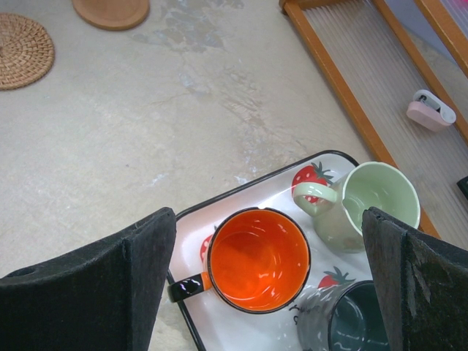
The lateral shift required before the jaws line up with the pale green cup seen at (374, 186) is twelve centimetres right.
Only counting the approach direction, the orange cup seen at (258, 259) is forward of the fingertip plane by seven centimetres.
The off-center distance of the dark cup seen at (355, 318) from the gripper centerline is nine centimetres right.
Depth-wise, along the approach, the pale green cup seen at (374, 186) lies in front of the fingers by thirteen centimetres.
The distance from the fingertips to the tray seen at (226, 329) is twenty-two centimetres.
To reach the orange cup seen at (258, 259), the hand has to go left.
